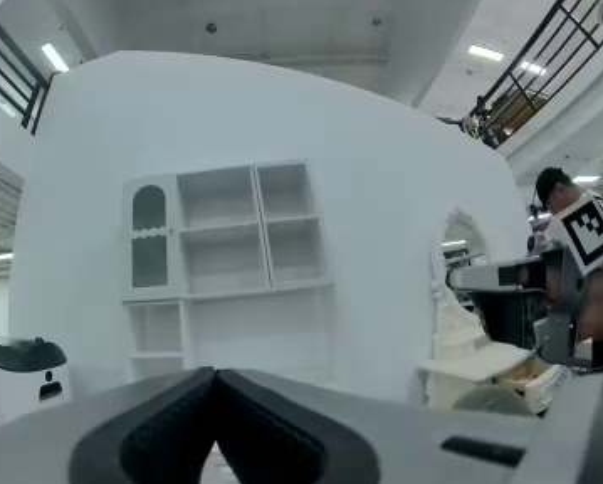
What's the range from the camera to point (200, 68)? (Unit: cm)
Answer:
181.0 centimetres
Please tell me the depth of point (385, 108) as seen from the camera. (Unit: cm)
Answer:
198.0 centimetres
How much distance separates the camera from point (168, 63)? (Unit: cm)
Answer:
178.8 centimetres
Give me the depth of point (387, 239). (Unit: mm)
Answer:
1621 millimetres
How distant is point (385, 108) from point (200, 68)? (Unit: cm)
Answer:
155.7 centimetres
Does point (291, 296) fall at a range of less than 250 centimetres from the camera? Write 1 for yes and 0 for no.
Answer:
1
